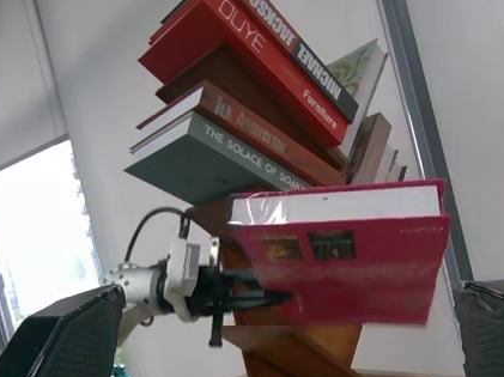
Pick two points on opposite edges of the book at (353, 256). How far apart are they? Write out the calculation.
True size ≈ 16.1 cm
Endpoints: (252, 263), (443, 251)
Size in pixels = sqrt((443 - 252)^2 + (263 - 251)^2) = 191 px
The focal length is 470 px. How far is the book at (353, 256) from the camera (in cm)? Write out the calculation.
Distance = focal length * true size / size in pixels = 470 * 16.1 / 191 = 39.6 cm
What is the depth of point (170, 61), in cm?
53.3
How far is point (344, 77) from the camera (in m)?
0.659
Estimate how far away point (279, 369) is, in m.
0.707
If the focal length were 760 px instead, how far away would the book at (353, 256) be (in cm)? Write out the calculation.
Distance = focal length * true size / size in pixels = 760 * 16.1 / 191 = 64.1 cm
